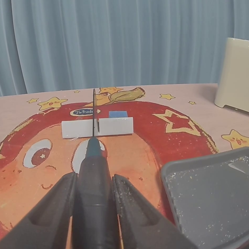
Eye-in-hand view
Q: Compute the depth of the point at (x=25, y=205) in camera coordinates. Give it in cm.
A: 11.4 centimetres.
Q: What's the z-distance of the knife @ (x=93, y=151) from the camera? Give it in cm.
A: 10.3 centimetres.
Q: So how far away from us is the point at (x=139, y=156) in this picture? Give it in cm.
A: 19.0 centimetres.
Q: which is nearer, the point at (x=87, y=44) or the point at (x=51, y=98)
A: The point at (x=51, y=98).
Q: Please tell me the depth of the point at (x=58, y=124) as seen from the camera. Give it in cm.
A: 24.6 centimetres.
